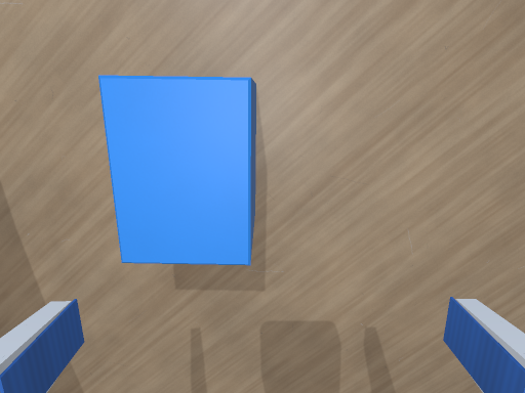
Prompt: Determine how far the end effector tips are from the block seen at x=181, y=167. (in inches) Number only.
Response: 2.9

